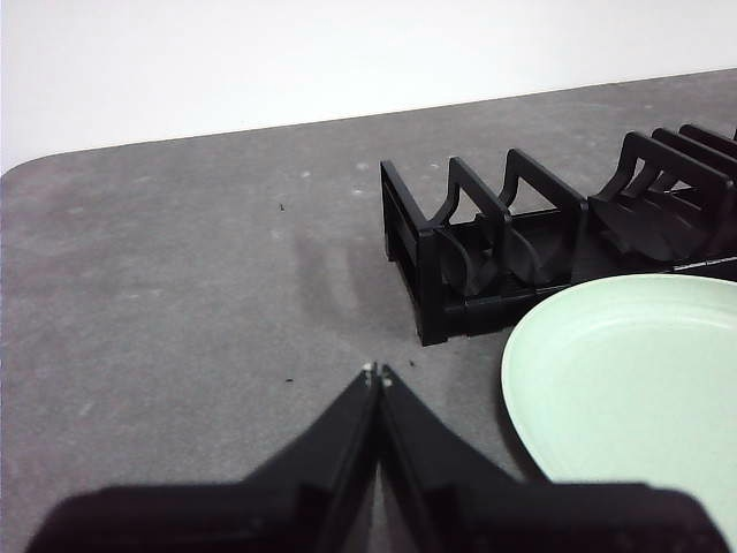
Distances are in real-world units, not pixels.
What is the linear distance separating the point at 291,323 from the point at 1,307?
234 mm

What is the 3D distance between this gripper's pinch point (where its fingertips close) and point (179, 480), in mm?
180

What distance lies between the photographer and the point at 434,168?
584mm

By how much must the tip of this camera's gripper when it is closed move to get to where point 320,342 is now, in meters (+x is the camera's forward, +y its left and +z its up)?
(0.215, 0.038, -0.013)

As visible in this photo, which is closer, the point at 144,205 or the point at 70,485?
the point at 70,485

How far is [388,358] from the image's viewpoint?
1.053ft

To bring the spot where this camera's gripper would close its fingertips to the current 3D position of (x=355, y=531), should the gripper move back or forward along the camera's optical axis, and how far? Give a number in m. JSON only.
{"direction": "back", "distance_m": 0.029}

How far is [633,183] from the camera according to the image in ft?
1.369

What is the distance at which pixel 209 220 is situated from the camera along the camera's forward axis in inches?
19.97

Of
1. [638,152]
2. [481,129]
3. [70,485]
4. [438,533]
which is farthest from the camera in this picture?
[481,129]

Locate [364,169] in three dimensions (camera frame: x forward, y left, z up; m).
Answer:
(0.594, 0.015, 0.122)

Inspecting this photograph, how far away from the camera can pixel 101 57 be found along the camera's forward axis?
67.8 centimetres

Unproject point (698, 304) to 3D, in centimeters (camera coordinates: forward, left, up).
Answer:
(31.8, -19.4, -1.7)

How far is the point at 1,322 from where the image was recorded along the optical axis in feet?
1.264

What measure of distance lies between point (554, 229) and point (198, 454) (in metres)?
0.305

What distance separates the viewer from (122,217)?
20.76 inches

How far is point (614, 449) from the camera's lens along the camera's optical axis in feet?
0.831

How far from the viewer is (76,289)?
41.5cm

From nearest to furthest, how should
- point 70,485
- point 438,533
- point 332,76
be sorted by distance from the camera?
1. point 438,533
2. point 70,485
3. point 332,76

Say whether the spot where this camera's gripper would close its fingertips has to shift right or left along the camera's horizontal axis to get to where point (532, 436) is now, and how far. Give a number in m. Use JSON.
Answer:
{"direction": "right", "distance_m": 0.073}

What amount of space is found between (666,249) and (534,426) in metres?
0.181

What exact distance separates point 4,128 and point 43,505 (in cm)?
63.6

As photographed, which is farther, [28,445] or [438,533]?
[28,445]

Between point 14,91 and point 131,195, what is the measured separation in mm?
272

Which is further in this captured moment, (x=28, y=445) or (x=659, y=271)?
(x=659, y=271)

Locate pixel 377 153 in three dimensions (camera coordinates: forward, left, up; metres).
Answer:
(0.636, 0.000, 0.150)

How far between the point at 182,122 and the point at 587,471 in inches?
27.20
